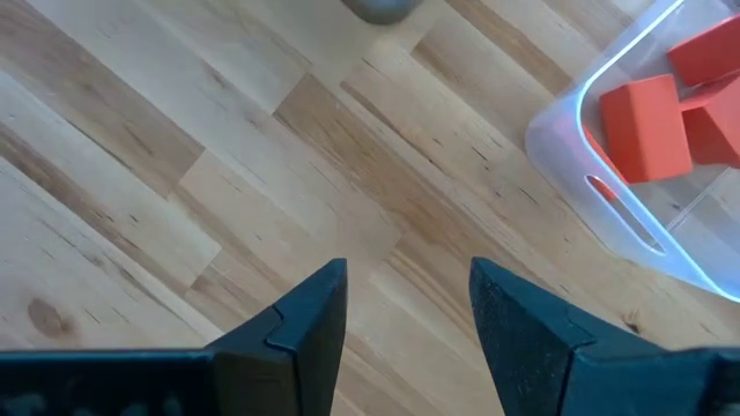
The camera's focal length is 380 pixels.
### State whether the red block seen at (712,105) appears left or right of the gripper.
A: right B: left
A

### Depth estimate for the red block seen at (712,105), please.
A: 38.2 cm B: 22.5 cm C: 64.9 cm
B

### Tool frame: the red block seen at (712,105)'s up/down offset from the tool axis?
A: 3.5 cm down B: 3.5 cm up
B

